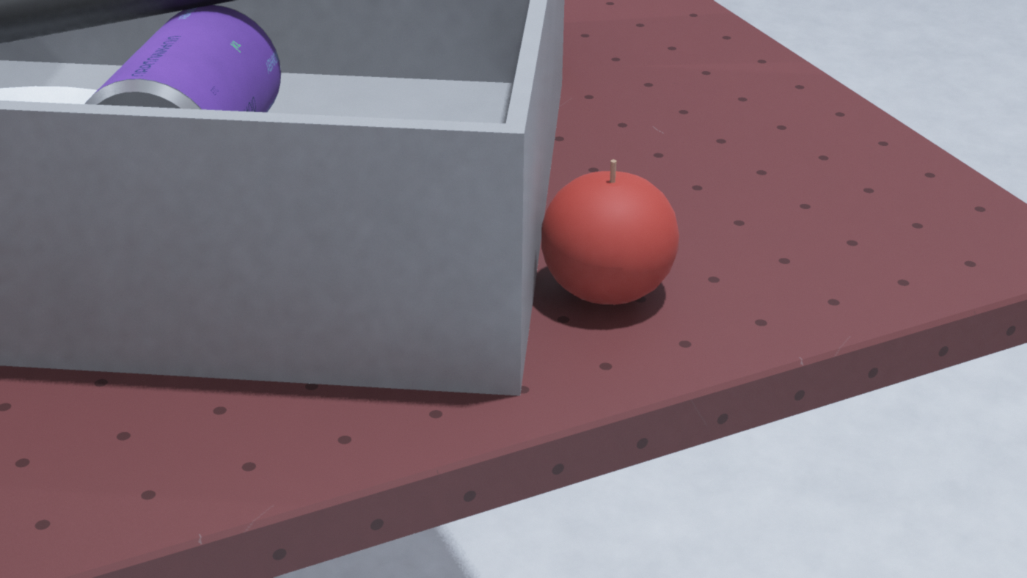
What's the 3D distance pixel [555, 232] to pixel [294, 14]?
278 mm

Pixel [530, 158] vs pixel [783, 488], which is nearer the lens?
Pixel [530, 158]

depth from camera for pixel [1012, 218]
745 mm

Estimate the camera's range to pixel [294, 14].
852 mm

